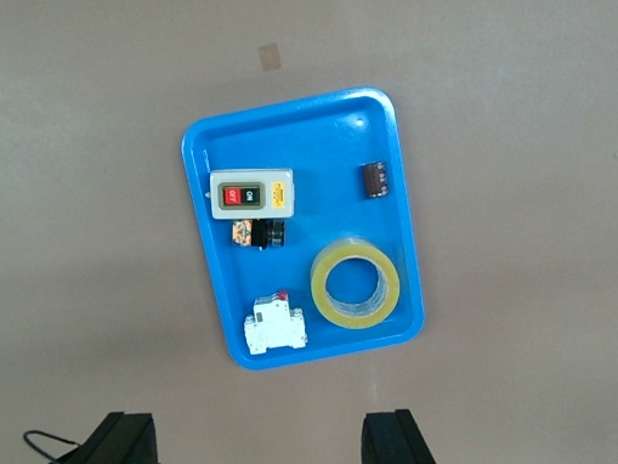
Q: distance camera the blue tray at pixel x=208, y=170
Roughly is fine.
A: 598 mm
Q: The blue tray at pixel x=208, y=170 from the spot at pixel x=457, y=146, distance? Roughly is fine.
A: 321 mm
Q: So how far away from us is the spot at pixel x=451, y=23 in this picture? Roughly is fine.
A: 596 mm
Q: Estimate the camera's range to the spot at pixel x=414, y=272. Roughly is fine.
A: 612 mm
